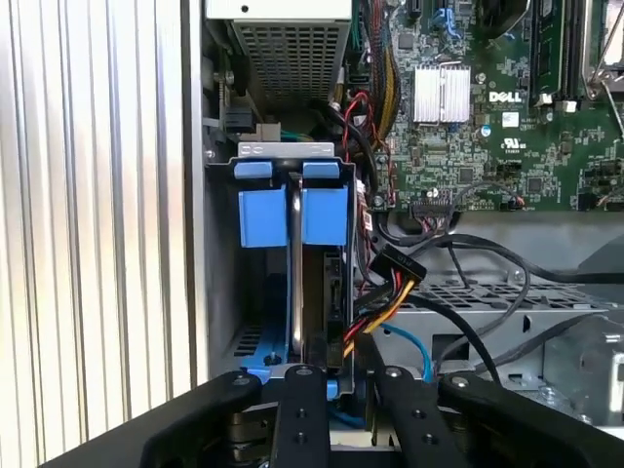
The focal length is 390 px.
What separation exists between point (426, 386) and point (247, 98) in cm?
16.9

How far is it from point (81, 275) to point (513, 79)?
0.403 m

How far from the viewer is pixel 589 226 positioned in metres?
0.332

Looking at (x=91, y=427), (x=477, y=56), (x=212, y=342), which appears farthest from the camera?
(x=91, y=427)

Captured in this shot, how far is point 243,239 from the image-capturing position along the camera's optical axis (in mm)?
179

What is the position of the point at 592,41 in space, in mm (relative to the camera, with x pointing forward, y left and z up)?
(304, -223, 157)

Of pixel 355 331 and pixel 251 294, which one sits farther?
pixel 251 294

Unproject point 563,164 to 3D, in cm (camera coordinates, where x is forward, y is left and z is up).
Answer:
(31.6, -20.7, 6.2)

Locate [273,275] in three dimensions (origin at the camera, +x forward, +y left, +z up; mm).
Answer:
(333, 34, -32)

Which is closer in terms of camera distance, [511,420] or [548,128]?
[511,420]

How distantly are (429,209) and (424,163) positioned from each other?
0.123ft

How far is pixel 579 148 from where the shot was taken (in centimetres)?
31.5

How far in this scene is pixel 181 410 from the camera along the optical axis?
95 mm

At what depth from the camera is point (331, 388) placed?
7.12 inches

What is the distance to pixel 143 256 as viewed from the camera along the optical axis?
1.112ft

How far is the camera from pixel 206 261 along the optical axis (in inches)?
6.86

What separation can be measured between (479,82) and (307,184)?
212mm

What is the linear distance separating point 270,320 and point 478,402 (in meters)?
0.212

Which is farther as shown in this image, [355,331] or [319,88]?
[319,88]

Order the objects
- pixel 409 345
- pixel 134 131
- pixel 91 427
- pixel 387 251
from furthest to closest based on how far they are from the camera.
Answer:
pixel 91 427 > pixel 134 131 > pixel 409 345 > pixel 387 251

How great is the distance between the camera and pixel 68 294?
13.43 inches

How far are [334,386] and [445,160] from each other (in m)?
0.211

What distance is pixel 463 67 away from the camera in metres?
0.305
